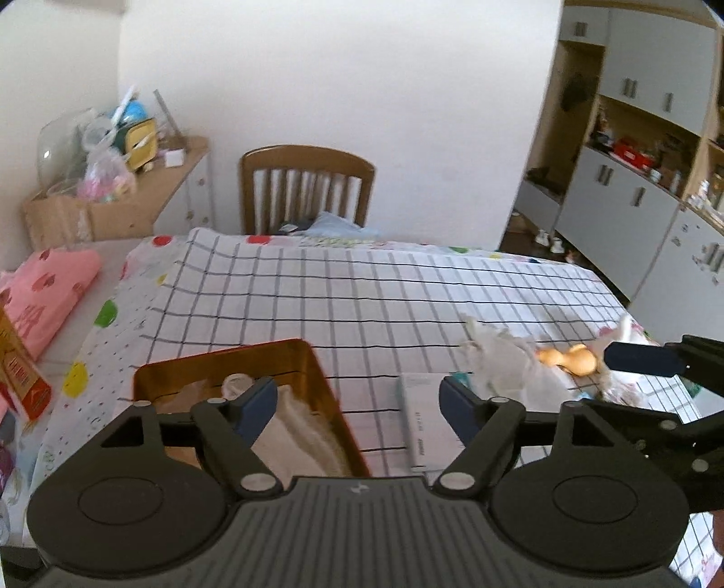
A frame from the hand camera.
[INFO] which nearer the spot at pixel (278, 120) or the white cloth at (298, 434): The white cloth at (298, 434).
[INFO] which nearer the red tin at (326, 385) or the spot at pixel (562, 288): The red tin at (326, 385).
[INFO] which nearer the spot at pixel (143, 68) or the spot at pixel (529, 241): The spot at pixel (143, 68).
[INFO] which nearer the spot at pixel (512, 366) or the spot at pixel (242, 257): The spot at pixel (512, 366).
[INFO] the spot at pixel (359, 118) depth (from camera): 106.3 cm.
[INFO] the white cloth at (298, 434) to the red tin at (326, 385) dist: 5.5 cm.
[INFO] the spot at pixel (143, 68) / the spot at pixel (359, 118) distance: 80.4 cm.
